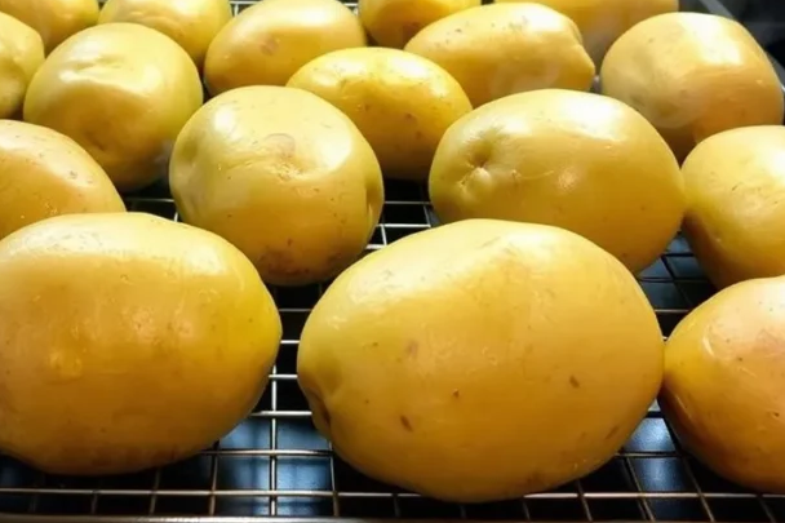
Grasp planning: width of the potato at 482,360, in inches? A rough figure will do. Number only.
3
